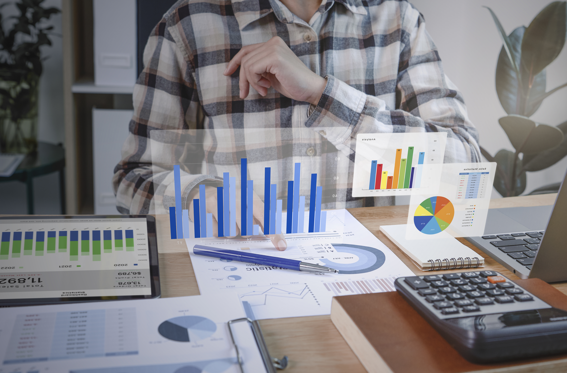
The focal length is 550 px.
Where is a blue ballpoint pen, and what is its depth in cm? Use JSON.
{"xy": [261, 259], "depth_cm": 53.4}
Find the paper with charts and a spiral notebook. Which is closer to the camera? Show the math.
Paper with charts: pixel (301, 286), depth ≈ 50.5 cm
Spiral notebook: pixel (433, 250), depth ≈ 57.0 cm
Depths: 50.5 < 57.0
Answer: paper with charts
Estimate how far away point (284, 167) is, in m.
0.542
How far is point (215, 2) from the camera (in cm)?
78.5
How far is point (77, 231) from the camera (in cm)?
53.5
